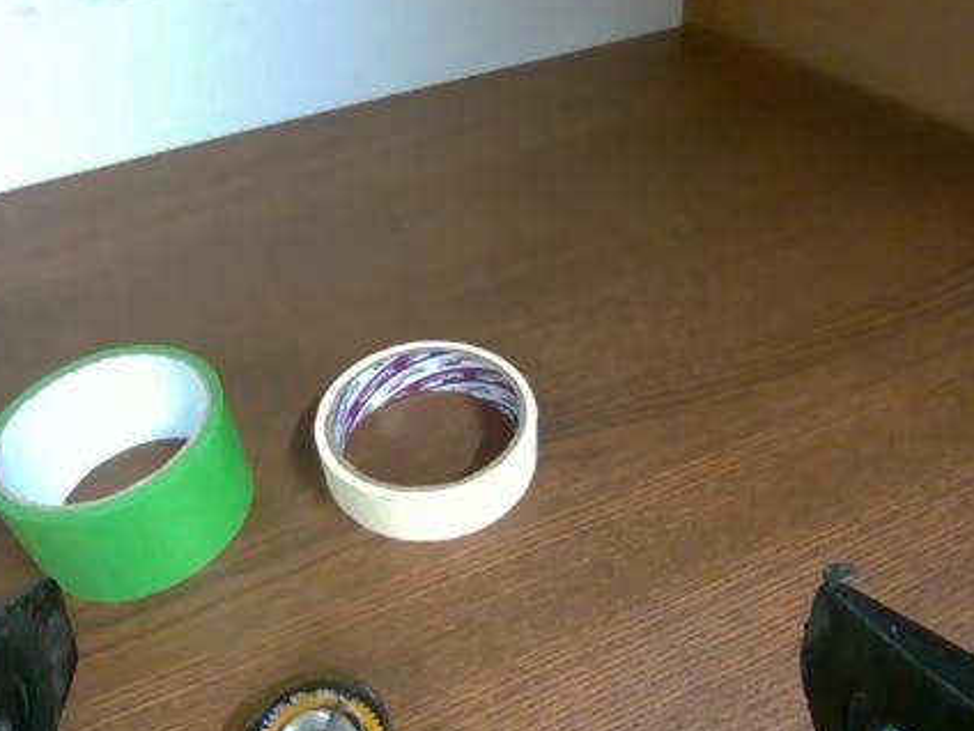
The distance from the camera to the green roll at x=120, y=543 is 25.6 centimeters.
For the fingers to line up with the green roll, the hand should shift 11.1 centimeters left.
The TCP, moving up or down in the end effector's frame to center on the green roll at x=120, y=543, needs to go 9.8 centimeters down.
